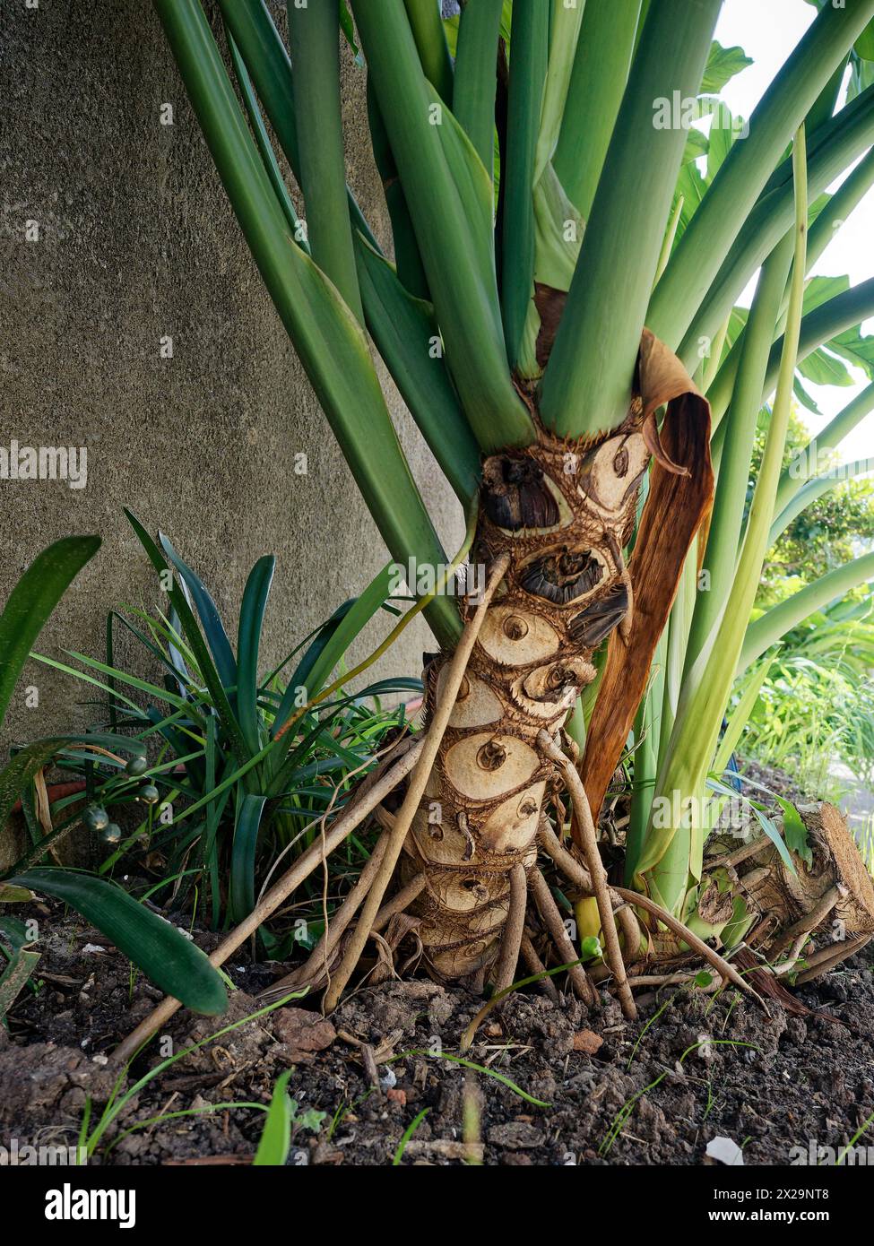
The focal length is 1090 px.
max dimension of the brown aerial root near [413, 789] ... 39.9 cm
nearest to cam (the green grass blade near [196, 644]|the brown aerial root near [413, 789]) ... The brown aerial root
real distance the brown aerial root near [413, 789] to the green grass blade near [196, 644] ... 32.3 cm
